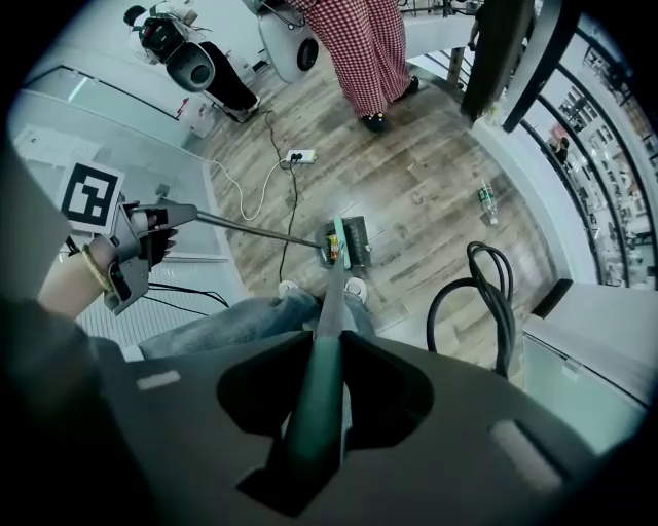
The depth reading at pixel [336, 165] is 798 millimetres.
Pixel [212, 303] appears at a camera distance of 776 millimetres.
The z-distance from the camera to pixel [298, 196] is 873 millimetres.
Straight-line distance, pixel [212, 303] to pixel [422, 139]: 1507 millimetres.
